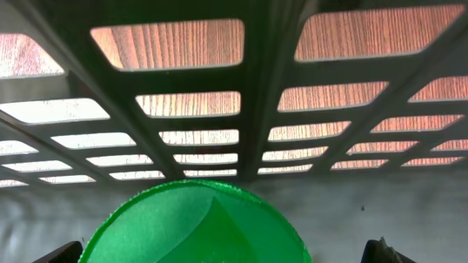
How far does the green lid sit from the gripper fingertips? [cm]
Roughly 2.3 centimetres
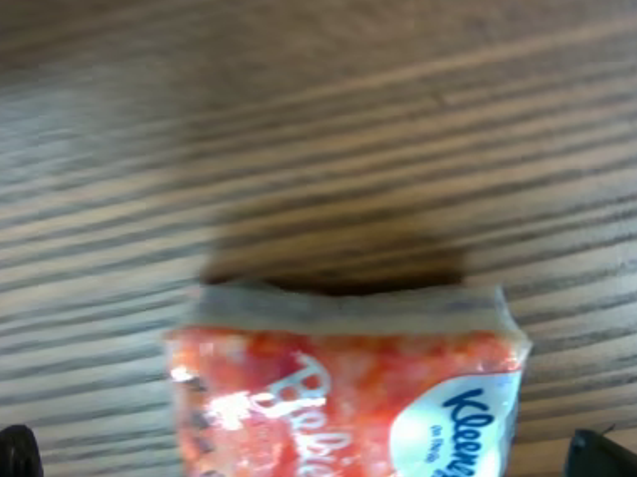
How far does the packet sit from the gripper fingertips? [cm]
Roughly 1.7 centimetres
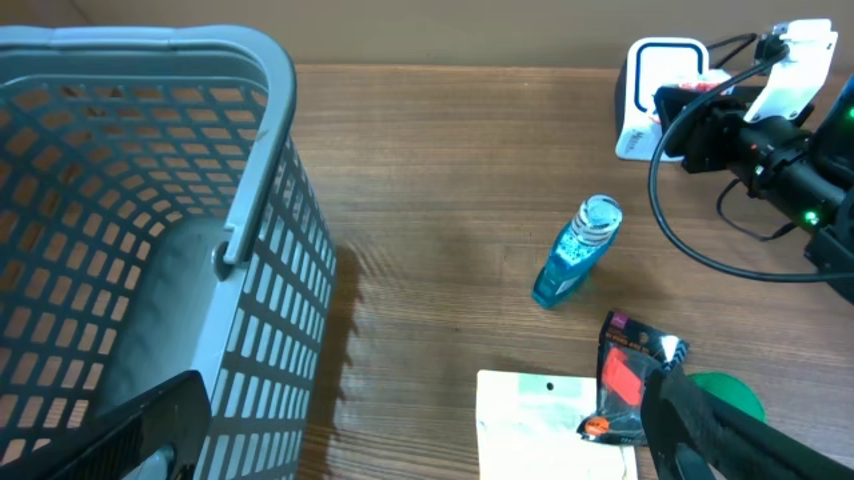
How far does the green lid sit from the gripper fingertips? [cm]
Roughly 36.9 centimetres
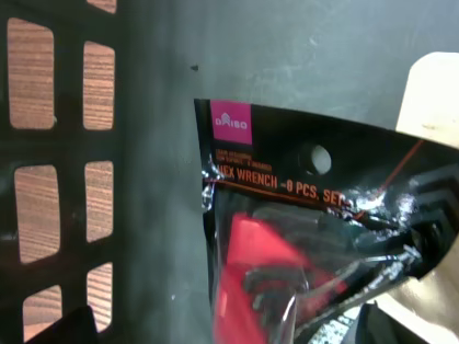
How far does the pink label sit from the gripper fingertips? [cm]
Roughly 5.8 centimetres
